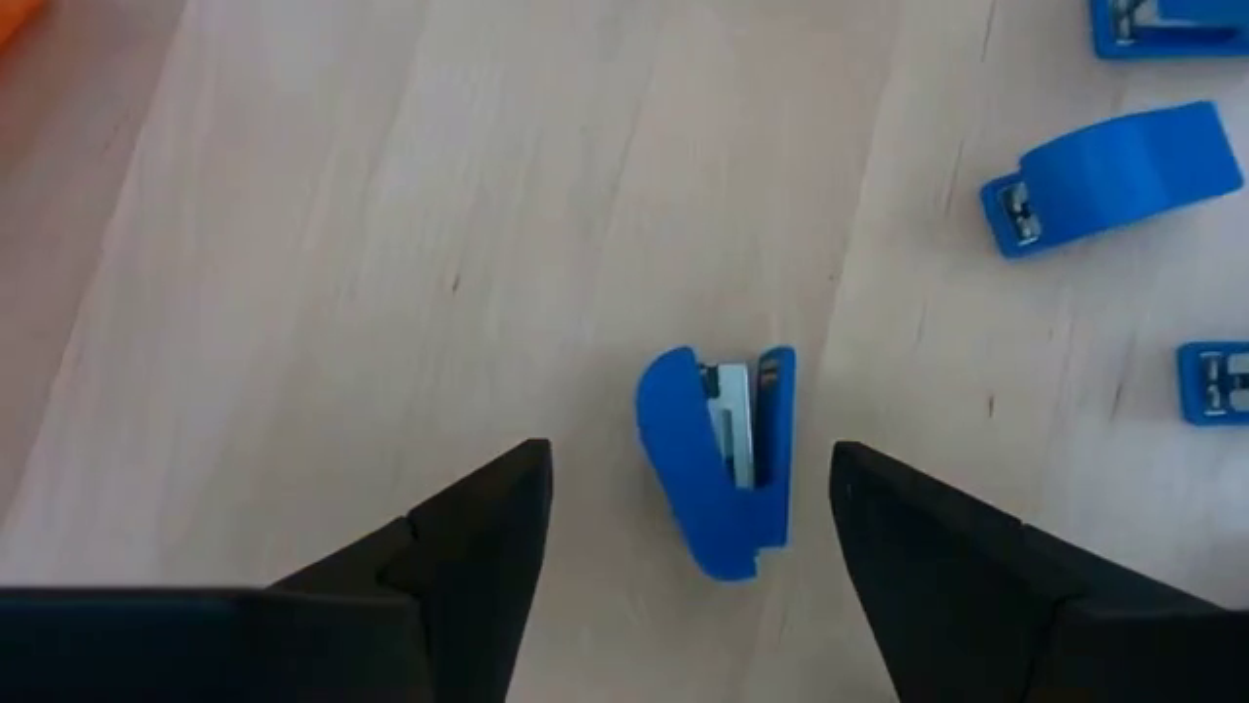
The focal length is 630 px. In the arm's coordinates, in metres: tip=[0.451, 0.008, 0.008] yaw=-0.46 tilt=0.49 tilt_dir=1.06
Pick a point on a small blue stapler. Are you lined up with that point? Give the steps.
Small blue stapler: at (723, 459)
Going straight down, the gripper lands at: (688, 467)
Gap right in the picture: about 0.005 m
Gap up in the picture: about 0.001 m
Picture right, in the arm's axes = (cos(yaw), sin(yaw)) = (cos(-0.46), sin(-0.46)) = (0.896, -0.444)
Picture up, in the arm's axes = (-sin(yaw), cos(yaw)) = (0.444, 0.896)
Move = gap right * picture right + gap up * picture up = 0.005 * (0.896, -0.444) + 0.001 * (0.444, 0.896) = (0.005, -0.001) m
Goal = tip + move = (0.451, 0.008) + (0.005, -0.001) = (0.456, 0.007) m
Length of the move = sqrt(0.005^2 + (-0.001)^2) = 0.005 m
Lined up (within 0.02 m)? 0.005 < 0.02, so yes
